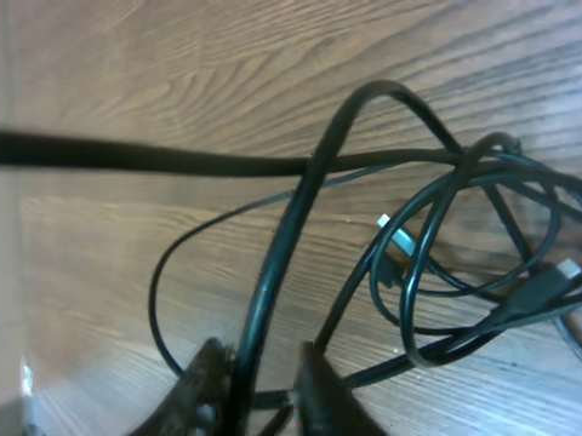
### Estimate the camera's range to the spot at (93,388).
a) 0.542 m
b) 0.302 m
a

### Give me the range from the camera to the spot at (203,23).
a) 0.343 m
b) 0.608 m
a

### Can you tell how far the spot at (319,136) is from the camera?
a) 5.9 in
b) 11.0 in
b

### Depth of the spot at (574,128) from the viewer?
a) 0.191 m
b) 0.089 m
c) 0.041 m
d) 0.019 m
a

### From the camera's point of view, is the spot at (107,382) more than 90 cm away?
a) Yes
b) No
b

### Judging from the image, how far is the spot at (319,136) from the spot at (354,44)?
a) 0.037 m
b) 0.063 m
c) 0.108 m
b

